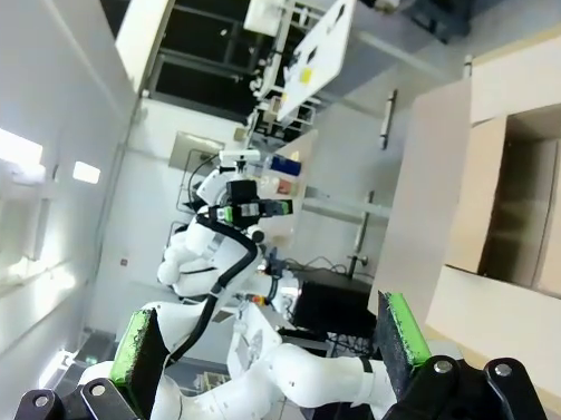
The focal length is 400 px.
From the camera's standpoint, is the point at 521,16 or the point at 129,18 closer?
the point at 521,16

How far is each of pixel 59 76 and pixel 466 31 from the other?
79.74 inches

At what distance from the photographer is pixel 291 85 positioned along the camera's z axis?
1844mm

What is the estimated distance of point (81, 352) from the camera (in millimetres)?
3057

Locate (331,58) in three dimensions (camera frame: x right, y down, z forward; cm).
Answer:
(20.5, -59.0, 149.3)

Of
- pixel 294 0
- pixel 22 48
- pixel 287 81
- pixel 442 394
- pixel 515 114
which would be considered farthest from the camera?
pixel 294 0

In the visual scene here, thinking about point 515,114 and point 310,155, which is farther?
point 310,155

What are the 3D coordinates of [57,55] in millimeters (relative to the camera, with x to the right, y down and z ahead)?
(-1049, -745, 1617)

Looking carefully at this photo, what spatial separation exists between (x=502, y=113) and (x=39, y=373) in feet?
9.828

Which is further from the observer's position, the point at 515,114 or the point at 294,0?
the point at 294,0

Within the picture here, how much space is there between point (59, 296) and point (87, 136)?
3.721 feet

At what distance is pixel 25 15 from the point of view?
4.079ft

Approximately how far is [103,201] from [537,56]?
304.9 cm

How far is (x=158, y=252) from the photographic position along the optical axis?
3191 mm

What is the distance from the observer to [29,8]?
49.40 inches

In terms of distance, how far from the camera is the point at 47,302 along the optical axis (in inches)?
88.67

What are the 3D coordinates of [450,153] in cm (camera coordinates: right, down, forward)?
(38.0, -12.7, 84.5)

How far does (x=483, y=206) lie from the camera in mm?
546

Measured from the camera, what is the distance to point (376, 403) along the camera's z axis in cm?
80.2

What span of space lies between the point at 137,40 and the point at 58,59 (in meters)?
1.277

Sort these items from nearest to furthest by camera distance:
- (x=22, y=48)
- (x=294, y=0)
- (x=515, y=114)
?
(x=515, y=114) → (x=22, y=48) → (x=294, y=0)

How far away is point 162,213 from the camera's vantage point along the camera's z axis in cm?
314.7

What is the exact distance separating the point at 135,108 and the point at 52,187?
121.6 cm
